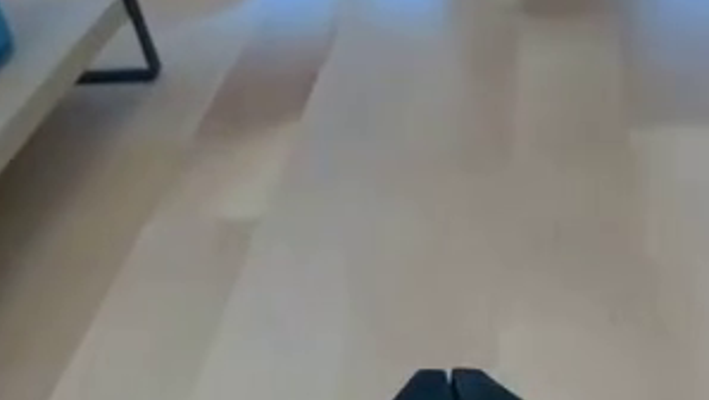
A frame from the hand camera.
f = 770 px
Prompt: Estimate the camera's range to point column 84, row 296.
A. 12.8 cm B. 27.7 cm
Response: B.

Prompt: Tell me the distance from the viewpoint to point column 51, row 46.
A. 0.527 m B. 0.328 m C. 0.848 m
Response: B.

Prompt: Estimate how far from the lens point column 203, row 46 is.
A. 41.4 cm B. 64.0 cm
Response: A.

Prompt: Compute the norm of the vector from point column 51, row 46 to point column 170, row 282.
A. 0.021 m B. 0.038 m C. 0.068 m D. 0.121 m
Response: D.

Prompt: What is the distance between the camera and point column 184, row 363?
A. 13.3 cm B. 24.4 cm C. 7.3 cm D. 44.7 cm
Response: B.

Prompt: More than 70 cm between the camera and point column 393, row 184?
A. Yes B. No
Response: B.

